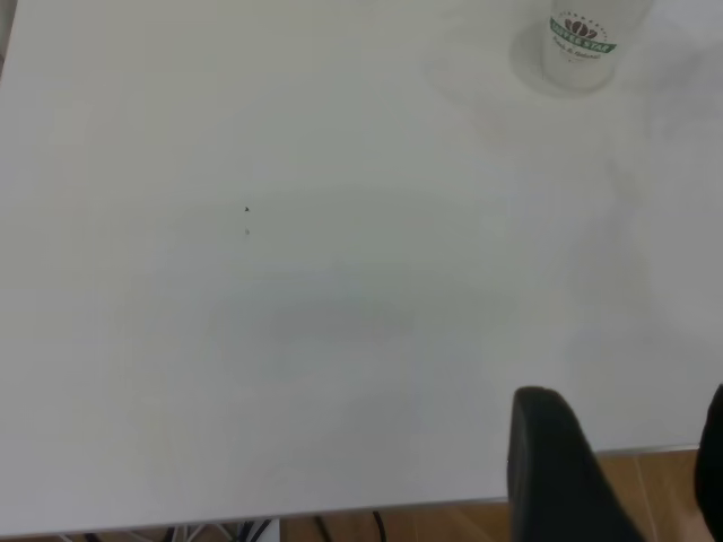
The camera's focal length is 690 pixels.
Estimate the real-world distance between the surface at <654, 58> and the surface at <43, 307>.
It comes to 54.3 centimeters.

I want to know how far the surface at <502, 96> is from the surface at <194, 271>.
roughly 29.6 centimeters

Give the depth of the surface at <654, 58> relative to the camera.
The surface at <654, 58> sits about 60.7 centimeters away.

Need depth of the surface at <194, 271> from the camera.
53.3 centimeters.

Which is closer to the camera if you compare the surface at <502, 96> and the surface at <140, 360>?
Pretty sure it's the surface at <140, 360>.

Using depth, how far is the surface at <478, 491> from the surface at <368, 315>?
Looks like 14.5 centimeters.

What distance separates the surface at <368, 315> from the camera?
Roughly 51.4 centimeters from the viewpoint.

